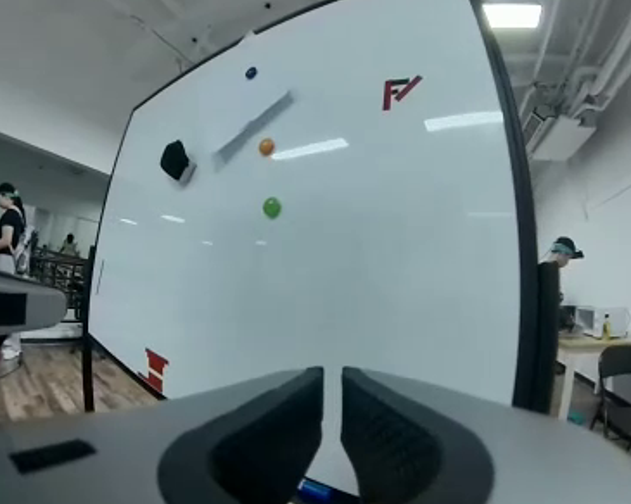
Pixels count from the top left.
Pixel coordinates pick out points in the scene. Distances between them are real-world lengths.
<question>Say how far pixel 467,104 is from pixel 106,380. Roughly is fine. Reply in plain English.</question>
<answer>About 306 cm, straight-line.</answer>
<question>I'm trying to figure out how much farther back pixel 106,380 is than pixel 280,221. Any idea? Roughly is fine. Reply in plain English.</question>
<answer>That's about 155 cm.</answer>
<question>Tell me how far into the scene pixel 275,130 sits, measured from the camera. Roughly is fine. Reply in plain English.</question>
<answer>About 44 cm.</answer>
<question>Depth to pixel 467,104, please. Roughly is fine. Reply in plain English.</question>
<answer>It's about 28 cm away.</answer>
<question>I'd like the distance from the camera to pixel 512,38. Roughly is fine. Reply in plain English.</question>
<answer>That's 172 cm.</answer>
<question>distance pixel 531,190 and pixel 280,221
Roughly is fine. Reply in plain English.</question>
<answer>Estimated: 34 cm.</answer>
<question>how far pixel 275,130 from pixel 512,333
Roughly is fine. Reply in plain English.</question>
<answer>roughly 47 cm</answer>
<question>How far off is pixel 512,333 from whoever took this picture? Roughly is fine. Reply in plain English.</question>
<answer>Somewhere near 23 cm.</answer>
